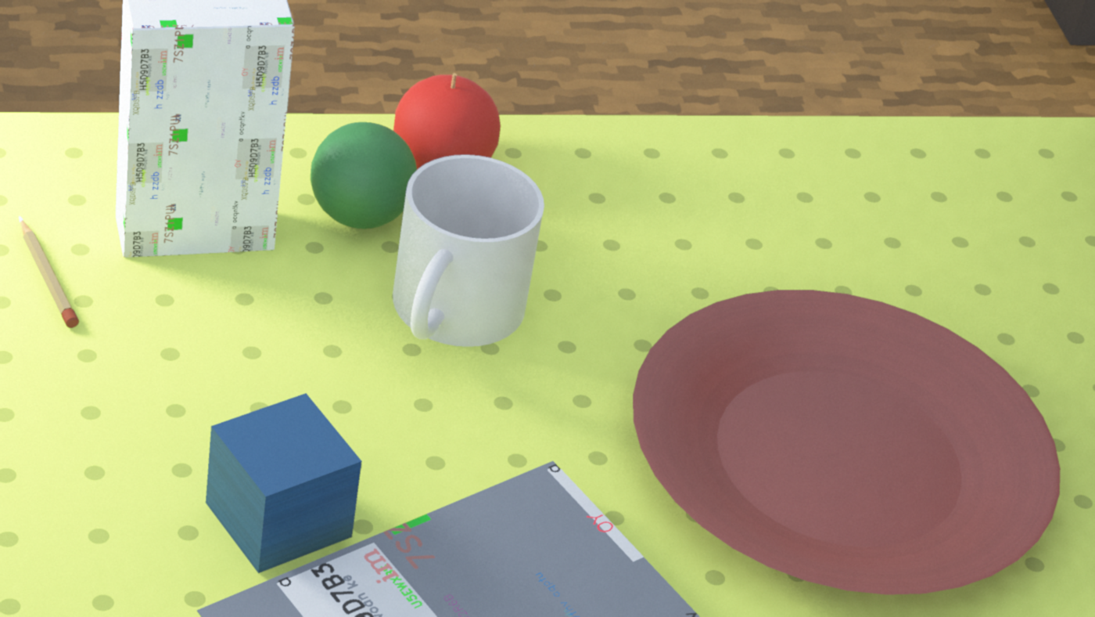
Range to the pencil located at (49,276)? Roughly is fine.
=> 1.4 meters
What distance separates point (1014,431) from the camera? Roughly is fine.
=> 1.5 meters
Calculate the distance from the pencil located at (49,276) to the plate located at (846,442). Roughly is fine.
=> 0.5 meters
distance from camera to the mug located at (464,270)? Roughly is fine.
=> 1.4 meters
Could you estimate how far the box located at (202,124) is from the camera? Roughly is fine.
=> 1.4 meters
So how far is point (1014,431) from the box located at (202,124)? Roughly is fine.
=> 0.5 meters
Depth to the plate located at (846,442), please. Roughly is fine.
=> 1.4 meters
Looking from the camera, how much further away is point (109,92) than point (536,527)? Roughly is fine.
=> 1.7 meters
